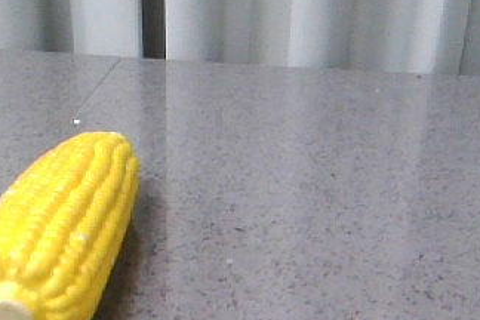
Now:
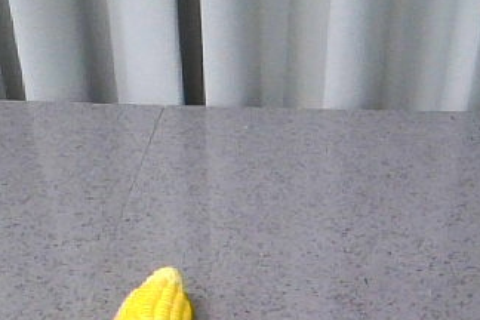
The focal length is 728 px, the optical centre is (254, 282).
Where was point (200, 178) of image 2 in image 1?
[157, 103]
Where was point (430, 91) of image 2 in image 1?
[395, 58]
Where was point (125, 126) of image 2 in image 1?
[79, 67]
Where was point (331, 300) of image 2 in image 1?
[295, 186]
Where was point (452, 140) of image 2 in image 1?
[419, 89]
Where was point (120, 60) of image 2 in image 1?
[78, 9]
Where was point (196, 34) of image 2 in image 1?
out of view
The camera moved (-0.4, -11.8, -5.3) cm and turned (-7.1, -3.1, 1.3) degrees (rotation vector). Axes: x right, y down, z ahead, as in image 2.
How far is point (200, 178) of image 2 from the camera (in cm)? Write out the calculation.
Match in image 1: (157, 103)
Lens distortion: small
Corrected for the turn = (157, 103) rotated by (7.1, 3.1, -1.3) degrees = (189, 7)
Parallax in y = 7 - 178 = -171 px
Pixels from centre = 7 - 282 = -275 px
Depth = (focal length * move down - pixels from centre * move ahead) / parallax = (728 * (-11.8) - (-275) * (-5.3)) / (-171) = (-8590.4 - 1457.5) / (-171) = -10047.9 / (-171) = 58.8 cm
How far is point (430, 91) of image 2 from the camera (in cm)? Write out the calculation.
Match in image 1: (395, 58)
Lens distortion: small
Corrected for the turn = (395, 58) rotated by (7.1, 3.1, -1.3) degrees = (438, -53)
Parallax in y = -53 - 91 = -144 px
Pixels from centre = -53 - 282 = -335 px
Depth = (focal length * move down - pixels from centre * move ahead) / parallax = (728 * (-11.8) - (-335) * (-5.3)) / (-144) = (-8590.4 - 1775.5) / (-144) = -10365.9 / (-144) = 72.0 cm
